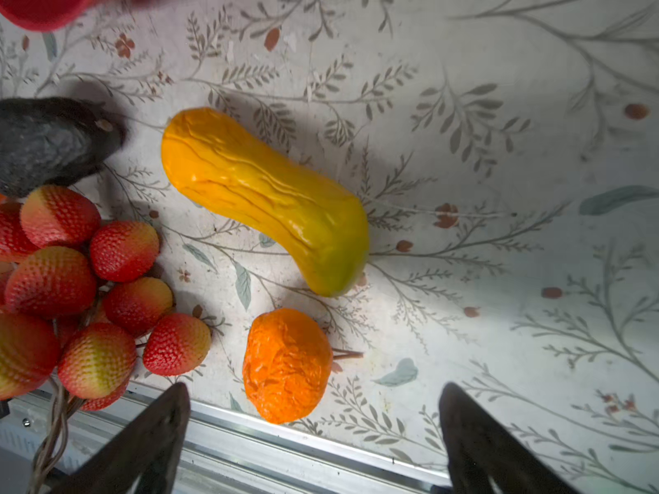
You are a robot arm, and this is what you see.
> how far pixel <70, 342> from pixel <470, 306>
[cm]
approx. 21.2 cm
> Is pixel <533, 236> more in the foreground than pixel <118, 309>? Yes or no?
yes
> So how far away from us is pixel <410, 322> in this picture? [cm]
approx. 16.0 cm
